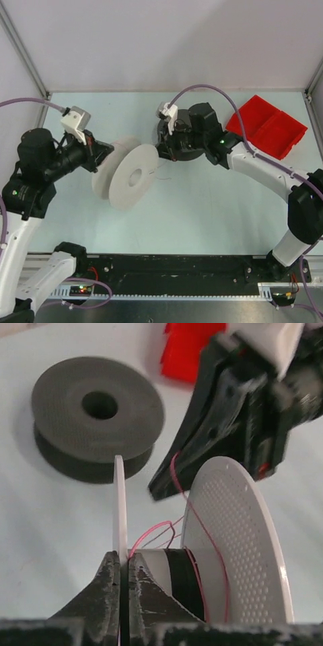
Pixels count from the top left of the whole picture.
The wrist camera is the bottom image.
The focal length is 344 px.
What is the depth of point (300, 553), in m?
0.548
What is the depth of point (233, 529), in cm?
16.8
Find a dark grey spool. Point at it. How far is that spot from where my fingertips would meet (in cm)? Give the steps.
Where the fingertips would meet: at (126, 558), depth ≈ 14.9 cm
Dark grey spool: at (98, 414), depth ≈ 53.2 cm
Ahead = object depth − fingertip depth = 53.2 − 14.9 = 38.3 cm
Right of the fingertips ≈ -4.8 cm
Down from the fingertips ≈ -17.5 cm
Straight-line distance = √(ahead² + right² + down²) = √(38.3² + (-4.8)² + (-17.5)²) = 42.4 cm
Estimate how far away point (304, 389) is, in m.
0.231
